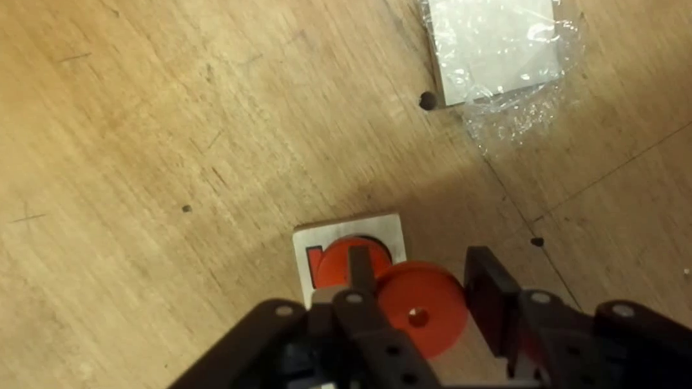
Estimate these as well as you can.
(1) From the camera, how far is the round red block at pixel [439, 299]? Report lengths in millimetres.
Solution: 159mm
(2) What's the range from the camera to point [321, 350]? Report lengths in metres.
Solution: 0.115m
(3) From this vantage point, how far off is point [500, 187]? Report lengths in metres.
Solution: 0.239m
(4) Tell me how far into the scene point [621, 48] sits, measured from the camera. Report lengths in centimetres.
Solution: 23.1cm
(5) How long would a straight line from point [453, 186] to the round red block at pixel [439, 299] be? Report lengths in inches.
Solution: 3.6in
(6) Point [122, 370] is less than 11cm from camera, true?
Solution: no
